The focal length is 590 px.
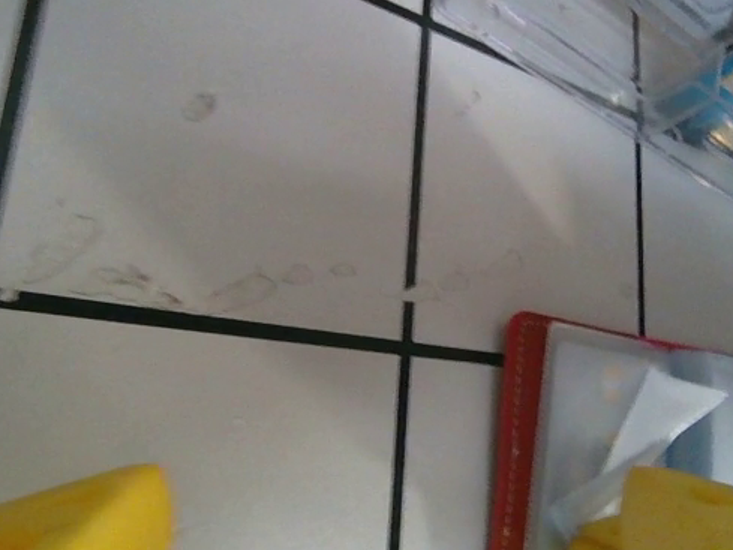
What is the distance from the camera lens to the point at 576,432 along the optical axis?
17.3cm

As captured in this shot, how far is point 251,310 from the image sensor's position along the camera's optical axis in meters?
0.142

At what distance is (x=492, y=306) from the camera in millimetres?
177

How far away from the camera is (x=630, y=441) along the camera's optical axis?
0.184 meters

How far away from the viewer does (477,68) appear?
189mm

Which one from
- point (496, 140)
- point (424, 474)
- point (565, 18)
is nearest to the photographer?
point (424, 474)

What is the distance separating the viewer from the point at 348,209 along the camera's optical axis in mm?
158

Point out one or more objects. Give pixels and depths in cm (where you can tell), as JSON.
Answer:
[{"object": "white tiled bench", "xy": [209, 111], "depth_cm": 14.4}, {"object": "clear plastic box", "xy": [567, 20]}]

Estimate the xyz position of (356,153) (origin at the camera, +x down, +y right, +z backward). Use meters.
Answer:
(-0.033, -0.003, -0.162)

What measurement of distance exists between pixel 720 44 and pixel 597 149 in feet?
0.181

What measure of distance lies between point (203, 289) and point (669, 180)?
0.187m

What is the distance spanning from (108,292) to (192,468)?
0.138ft

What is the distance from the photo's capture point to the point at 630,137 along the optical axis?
0.728ft

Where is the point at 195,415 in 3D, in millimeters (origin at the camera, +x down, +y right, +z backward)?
(31, -38, -132)

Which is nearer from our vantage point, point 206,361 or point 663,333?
point 206,361

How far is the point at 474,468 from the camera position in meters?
0.166

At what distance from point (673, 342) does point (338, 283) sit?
0.456 feet

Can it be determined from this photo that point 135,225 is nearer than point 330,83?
Yes
